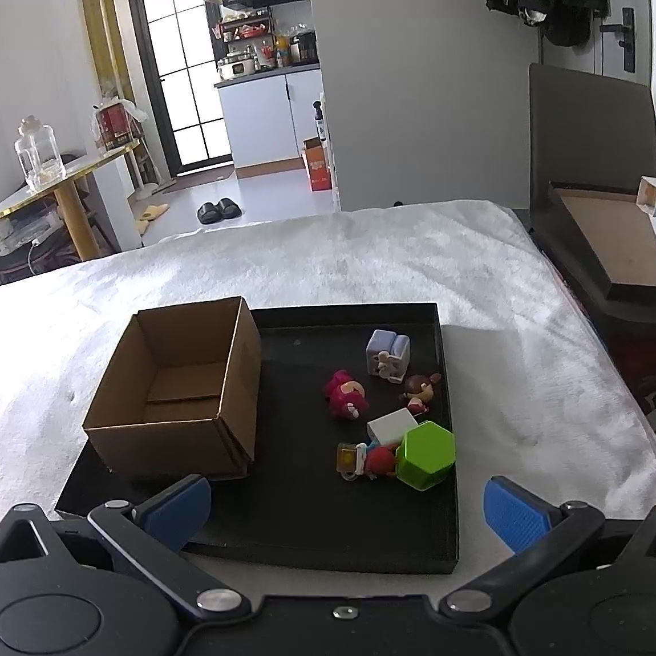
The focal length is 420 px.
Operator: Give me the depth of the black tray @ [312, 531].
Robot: around 37.0 centimetres
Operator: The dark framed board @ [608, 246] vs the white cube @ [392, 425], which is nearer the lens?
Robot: the white cube
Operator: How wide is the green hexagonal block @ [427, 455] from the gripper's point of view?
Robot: around 5.4 centimetres
